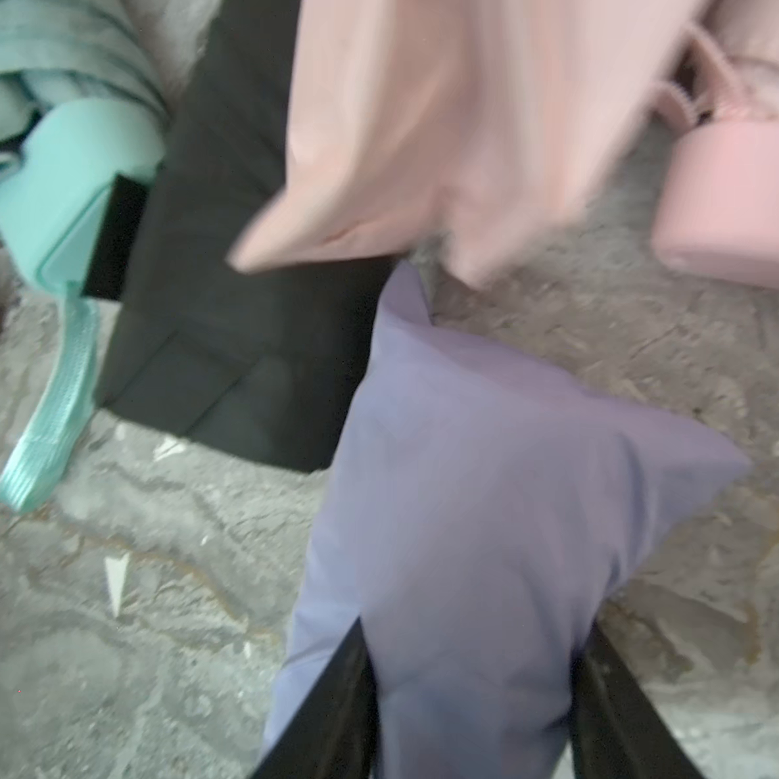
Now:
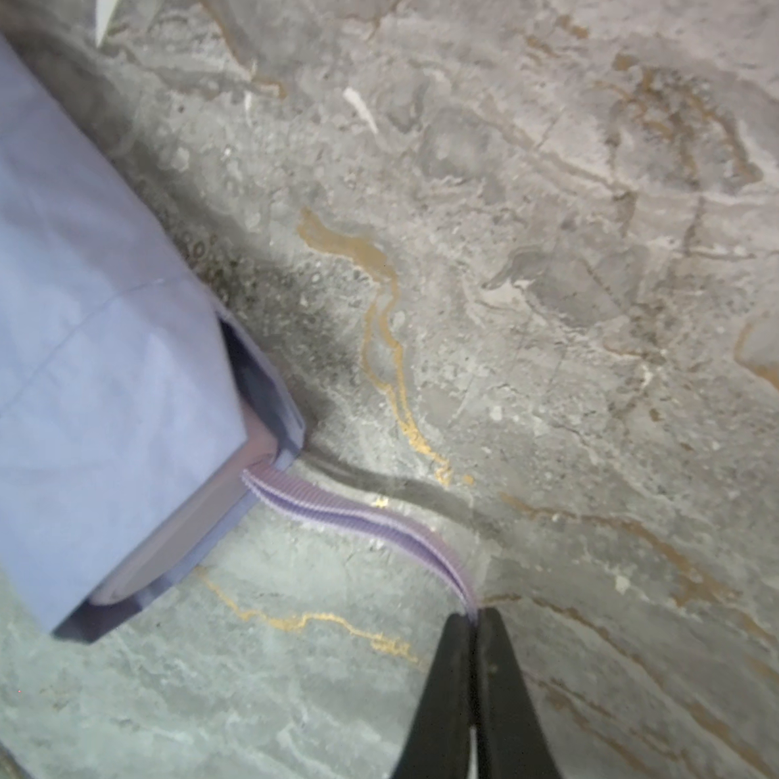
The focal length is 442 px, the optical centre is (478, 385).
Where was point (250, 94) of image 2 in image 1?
[253, 641]
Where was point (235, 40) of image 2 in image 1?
[230, 597]
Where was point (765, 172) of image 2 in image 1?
[701, 658]
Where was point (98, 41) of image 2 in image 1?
[120, 609]
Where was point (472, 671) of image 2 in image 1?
on the gripper
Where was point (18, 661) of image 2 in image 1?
out of view
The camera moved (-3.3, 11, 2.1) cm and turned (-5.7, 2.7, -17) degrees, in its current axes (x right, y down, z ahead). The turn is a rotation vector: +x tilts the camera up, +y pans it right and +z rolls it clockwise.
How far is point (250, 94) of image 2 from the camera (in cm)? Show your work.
Match in image 1: (253, 641)
Lens distortion: small, but non-square pixels can throw off triangulation
Depth ≈ 11.9 cm
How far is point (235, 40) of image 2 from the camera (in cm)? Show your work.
Match in image 1: (230, 597)
Lens distortion: small, but non-square pixels can throw off triangulation
Depth ≈ 12.0 cm
